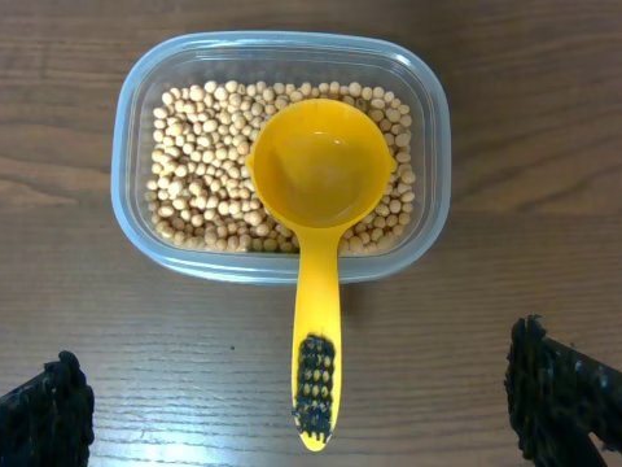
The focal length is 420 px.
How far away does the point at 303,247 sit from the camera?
188 mm

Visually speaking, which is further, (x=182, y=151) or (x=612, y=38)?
(x=612, y=38)

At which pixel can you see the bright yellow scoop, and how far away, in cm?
(316,169), 21.4 cm

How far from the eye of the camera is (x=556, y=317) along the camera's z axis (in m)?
0.28

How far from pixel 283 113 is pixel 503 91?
0.561 feet

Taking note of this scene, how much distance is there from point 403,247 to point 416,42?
0.537 feet

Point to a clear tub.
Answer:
(141, 119)

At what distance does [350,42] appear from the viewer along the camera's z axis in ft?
0.67

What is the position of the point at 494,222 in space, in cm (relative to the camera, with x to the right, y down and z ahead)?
(11.8, -0.7, 28.0)

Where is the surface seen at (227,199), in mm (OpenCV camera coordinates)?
(-44, -18, 217)

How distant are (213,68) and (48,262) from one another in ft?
0.53

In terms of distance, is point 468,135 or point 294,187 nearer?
point 294,187

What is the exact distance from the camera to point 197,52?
0.657 ft

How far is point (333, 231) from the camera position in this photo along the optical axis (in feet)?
0.63

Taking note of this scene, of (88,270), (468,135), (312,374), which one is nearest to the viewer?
(312,374)

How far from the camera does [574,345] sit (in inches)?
10.80

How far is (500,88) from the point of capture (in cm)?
28.9

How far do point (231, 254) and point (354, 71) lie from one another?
0.368ft

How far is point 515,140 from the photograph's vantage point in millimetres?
287
